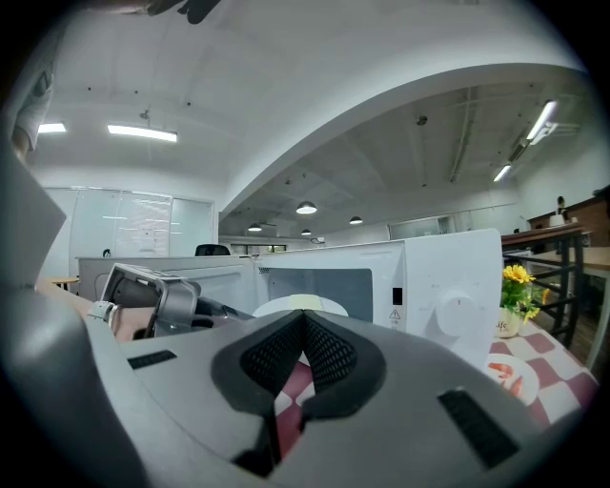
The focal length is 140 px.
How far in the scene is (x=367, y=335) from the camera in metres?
0.067

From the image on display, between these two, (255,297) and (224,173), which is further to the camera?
(224,173)

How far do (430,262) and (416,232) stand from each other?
18.434 feet

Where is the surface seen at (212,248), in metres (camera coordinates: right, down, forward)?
(-0.831, 0.051, 1.129)

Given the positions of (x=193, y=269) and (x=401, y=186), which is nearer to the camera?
(x=193, y=269)

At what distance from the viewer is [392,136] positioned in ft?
7.025

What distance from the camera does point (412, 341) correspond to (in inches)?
2.19

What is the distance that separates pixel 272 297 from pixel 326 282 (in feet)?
0.710

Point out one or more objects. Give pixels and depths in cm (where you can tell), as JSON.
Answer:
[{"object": "microwave", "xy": [419, 285], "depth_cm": 11.3}, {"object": "plate", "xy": [274, 307]}]

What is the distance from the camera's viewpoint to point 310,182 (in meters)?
3.732

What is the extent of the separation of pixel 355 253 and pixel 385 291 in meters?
0.063

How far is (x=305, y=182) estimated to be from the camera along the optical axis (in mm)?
3721

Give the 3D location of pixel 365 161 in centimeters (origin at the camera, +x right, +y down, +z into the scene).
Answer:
(135.7, -187.6, 294.9)

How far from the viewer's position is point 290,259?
0.272 meters

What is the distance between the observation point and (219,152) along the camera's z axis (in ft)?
7.733

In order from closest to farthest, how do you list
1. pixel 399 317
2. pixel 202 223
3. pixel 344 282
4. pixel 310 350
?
pixel 310 350, pixel 399 317, pixel 344 282, pixel 202 223

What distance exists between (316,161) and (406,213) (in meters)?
3.365

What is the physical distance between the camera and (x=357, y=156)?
2.809 m
